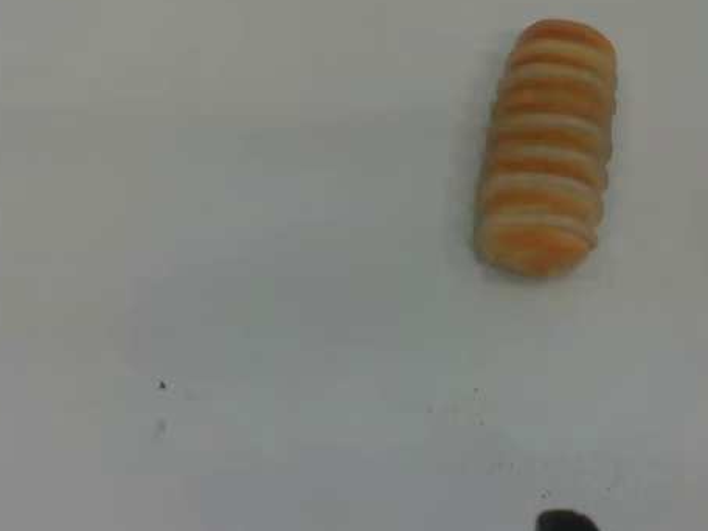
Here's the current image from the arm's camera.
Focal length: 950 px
Give your best guess for how wide the bread at (545, 180) is.

62 millimetres

How long is the bread at (545, 180), measured along its longest visible side?

136 millimetres

